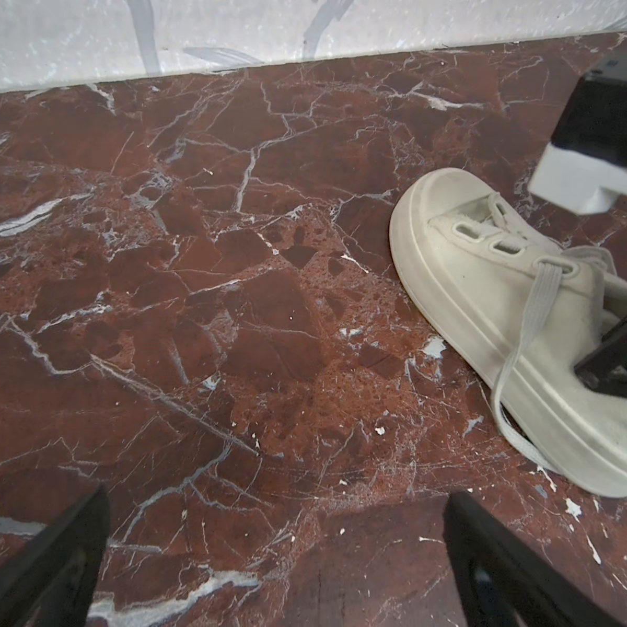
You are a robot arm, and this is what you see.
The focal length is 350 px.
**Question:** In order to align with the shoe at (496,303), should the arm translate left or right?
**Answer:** right

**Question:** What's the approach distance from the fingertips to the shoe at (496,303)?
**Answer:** about 14.8 cm

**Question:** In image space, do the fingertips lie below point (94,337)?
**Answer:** yes

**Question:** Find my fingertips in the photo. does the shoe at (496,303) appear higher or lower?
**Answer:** higher

